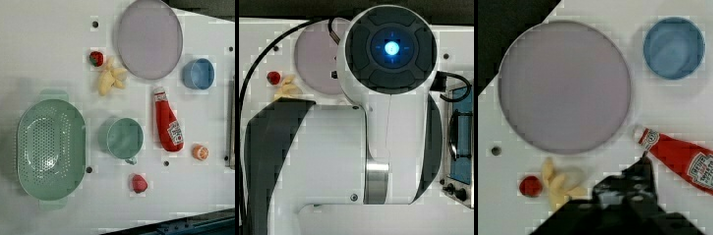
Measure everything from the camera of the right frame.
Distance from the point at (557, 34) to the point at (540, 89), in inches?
4.1

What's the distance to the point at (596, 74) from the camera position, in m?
0.557

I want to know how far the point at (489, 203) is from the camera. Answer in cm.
60.8

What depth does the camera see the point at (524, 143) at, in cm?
60.2

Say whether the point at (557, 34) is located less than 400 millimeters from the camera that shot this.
no

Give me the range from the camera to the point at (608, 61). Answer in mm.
552

